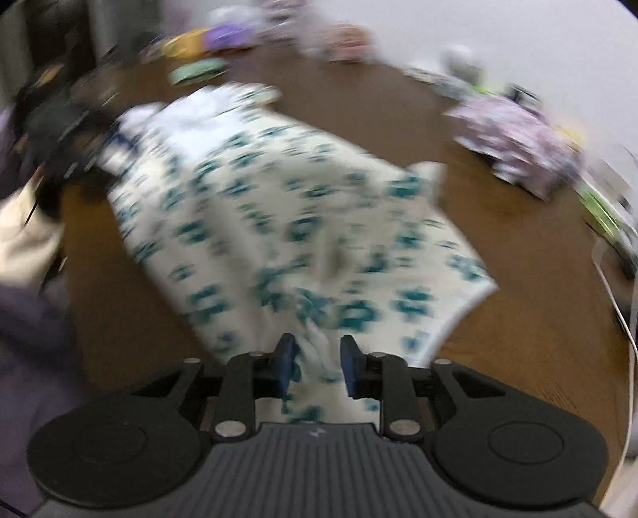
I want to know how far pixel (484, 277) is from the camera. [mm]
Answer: 221
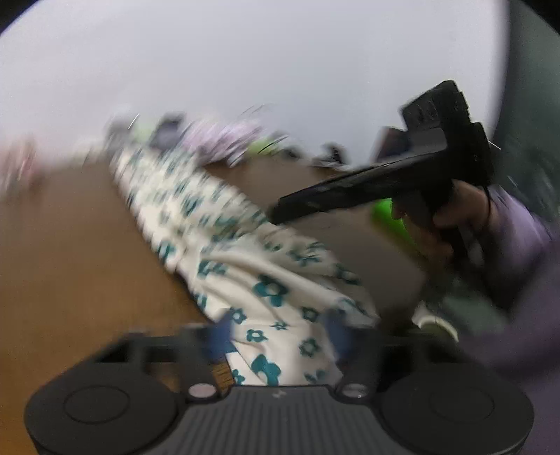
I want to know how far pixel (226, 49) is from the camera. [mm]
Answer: 654
